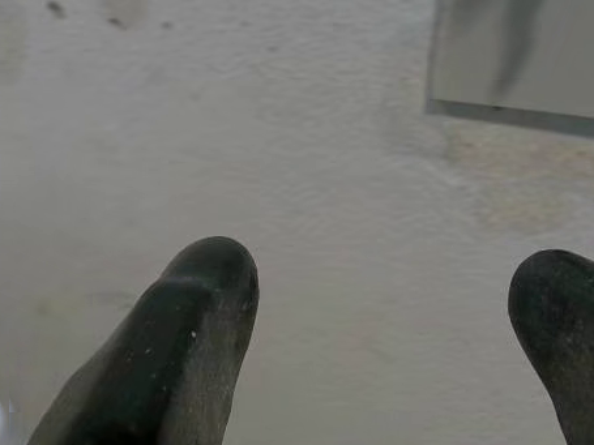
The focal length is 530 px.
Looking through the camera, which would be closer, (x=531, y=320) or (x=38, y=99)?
(x=531, y=320)

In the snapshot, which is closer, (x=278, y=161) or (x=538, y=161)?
(x=538, y=161)

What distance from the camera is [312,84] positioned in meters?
0.24

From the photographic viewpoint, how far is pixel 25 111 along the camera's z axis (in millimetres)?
319

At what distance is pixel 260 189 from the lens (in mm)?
281

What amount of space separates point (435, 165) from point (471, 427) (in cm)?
16.8

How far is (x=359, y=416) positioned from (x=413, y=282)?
11.7 cm

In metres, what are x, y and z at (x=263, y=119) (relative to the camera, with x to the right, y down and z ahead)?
(-0.016, -0.049, 0.259)

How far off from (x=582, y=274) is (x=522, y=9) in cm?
14.3

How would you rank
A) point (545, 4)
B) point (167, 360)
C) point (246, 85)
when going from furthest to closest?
point (246, 85) → point (545, 4) → point (167, 360)

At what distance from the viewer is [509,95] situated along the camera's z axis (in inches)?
8.12

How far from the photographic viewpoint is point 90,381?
6.5 cm

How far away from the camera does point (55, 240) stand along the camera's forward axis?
0.37 metres

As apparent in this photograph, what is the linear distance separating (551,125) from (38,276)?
350 millimetres

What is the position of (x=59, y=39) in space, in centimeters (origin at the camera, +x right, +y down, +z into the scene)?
(-12.1, -9.4, 28.5)

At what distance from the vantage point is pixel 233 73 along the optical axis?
253 millimetres

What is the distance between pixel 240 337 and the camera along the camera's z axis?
97 mm

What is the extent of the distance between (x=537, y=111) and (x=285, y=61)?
0.11 metres

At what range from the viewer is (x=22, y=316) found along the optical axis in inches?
16.92

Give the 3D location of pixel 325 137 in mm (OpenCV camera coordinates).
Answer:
(14, -40, 251)

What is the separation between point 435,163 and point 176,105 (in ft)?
0.44

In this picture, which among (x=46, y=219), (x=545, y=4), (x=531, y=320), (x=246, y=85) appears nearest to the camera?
(x=531, y=320)

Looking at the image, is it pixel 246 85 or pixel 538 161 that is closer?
pixel 538 161
